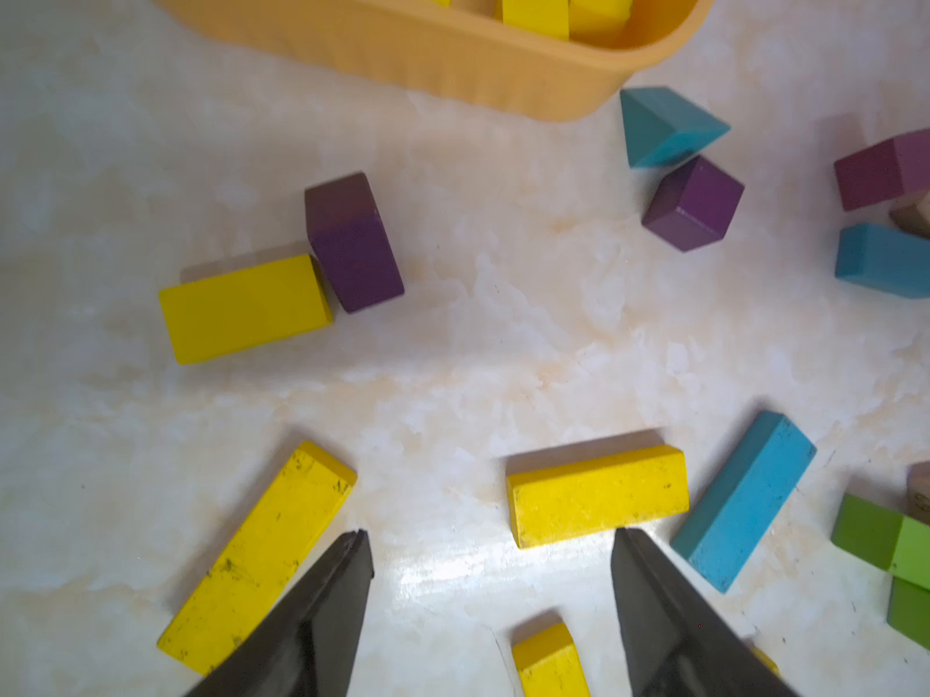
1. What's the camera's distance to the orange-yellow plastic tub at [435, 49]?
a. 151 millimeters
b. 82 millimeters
a
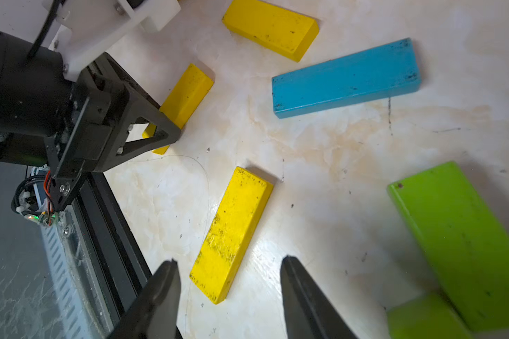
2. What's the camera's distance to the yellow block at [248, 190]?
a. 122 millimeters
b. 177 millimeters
b
